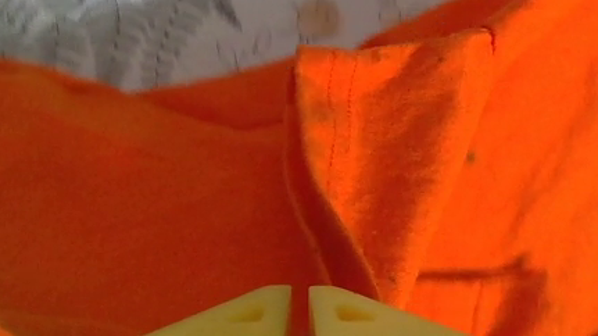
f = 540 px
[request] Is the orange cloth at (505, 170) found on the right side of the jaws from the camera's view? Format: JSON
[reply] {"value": true}
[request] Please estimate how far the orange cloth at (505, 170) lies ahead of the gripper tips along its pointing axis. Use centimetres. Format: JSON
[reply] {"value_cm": 13}
